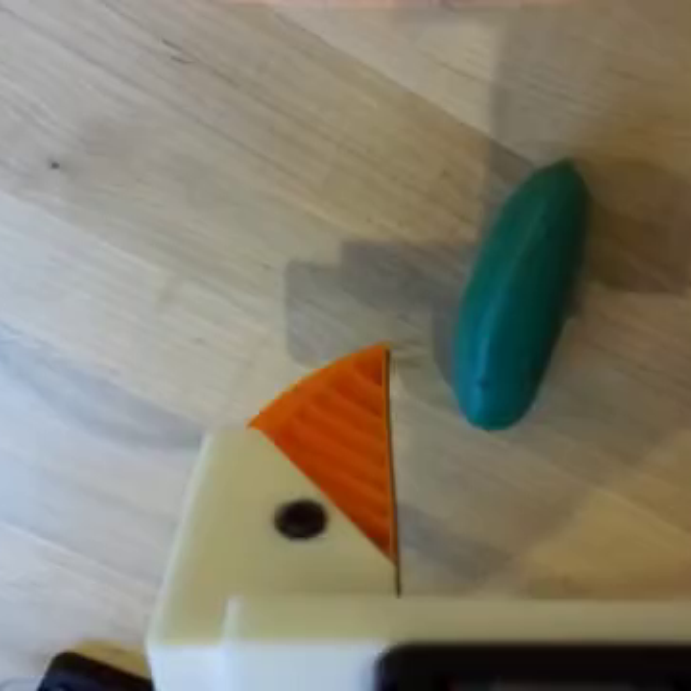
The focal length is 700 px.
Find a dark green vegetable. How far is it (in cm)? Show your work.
Pixel: (532, 256)
Endpoints: (472, 422), (567, 161)
Apparent size = sqrt((567 - 472)^2 + (422 - 161)^2) = 278 px
Physical size ≈ 9.0 cm
Depth = focal length * physical size / apparent size = 700 * 9.0 / 278 = 22.7 cm
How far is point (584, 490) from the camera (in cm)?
27.5
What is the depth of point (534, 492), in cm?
27.7
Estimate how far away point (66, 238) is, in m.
0.237
